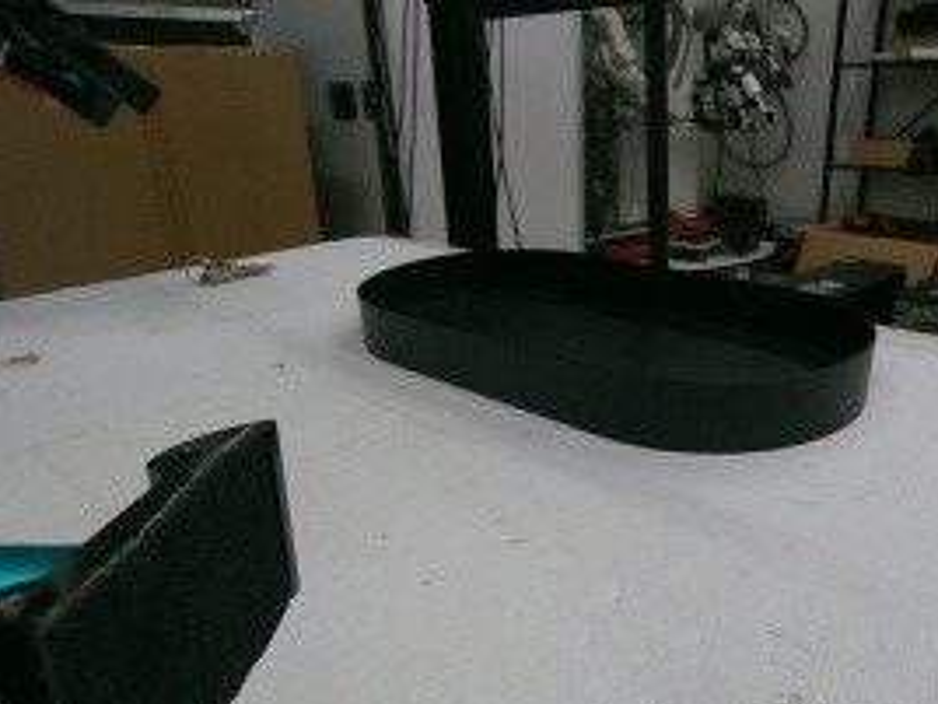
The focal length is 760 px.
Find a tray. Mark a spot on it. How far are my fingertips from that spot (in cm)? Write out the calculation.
Where the fingertips would meet: at (629, 464), depth ~ 11.2 cm
Tray: at (687, 330), depth ~ 43.1 cm
Ahead = object depth - fingertip depth = 43.1 - 11.2 = 31.9 cm
Right of the fingertips ~ 5.8 cm
Down from the fingertips ~ -5.7 cm
Distance = sqrt(ahead**2 + right**2 + down**2) = sqrt(31.9**2 + 5.8**2 + (-5.7)**2) = 32.9 cm
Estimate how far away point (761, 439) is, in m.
0.291
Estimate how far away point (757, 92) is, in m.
2.983
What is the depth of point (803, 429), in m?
0.295
